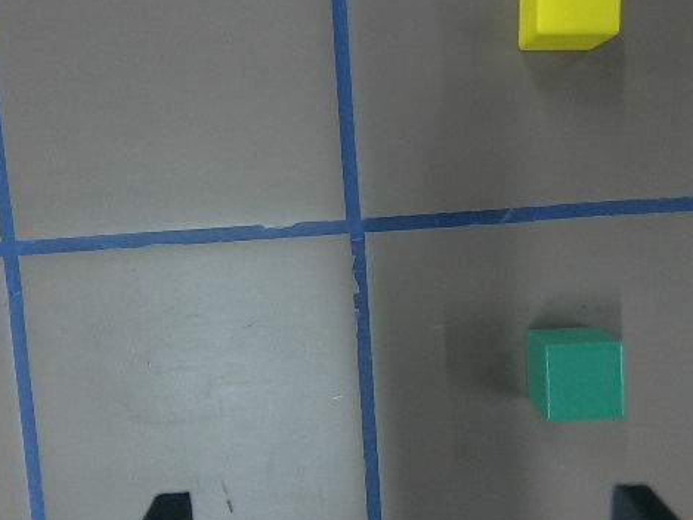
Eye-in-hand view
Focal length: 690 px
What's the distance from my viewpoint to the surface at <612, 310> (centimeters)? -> 47.4 centimeters
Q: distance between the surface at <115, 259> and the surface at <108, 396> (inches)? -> 3.8 inches
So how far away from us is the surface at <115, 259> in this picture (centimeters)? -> 47.2 centimeters
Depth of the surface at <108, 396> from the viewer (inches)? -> 19.0 inches
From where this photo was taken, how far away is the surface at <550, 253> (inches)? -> 18.5 inches
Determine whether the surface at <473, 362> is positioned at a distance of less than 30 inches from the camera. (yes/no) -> Yes
